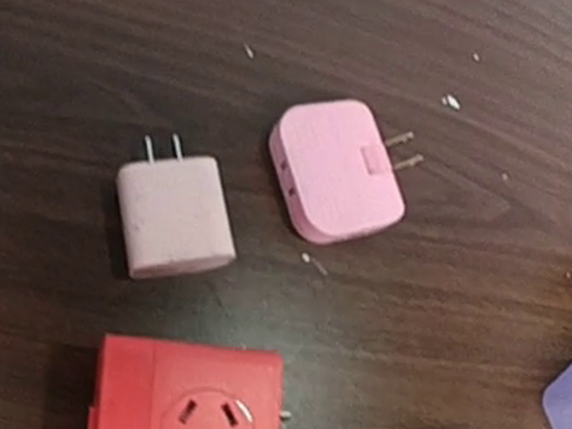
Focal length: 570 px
closer one (the spot at pixel column 123, row 209, the spot at pixel column 492, row 323) = The spot at pixel column 123, row 209
distance camera to the spot at pixel column 282, row 423 = 24.0 cm
foreground pick, the spot at pixel column 175, row 216 vs the spot at pixel column 215, row 130 = The spot at pixel column 175, row 216
line length the spot at pixel column 215, row 130 to the spot at pixel column 190, row 264 = 7.3 cm
the spot at pixel column 258, row 330 distance from viewpoint = 24.9 cm
range to the spot at pixel column 190, row 264 = 22.9 cm
estimated 3D distance, the spot at pixel column 123, row 209 to the spot at pixel column 175, row 216 = 2.1 cm
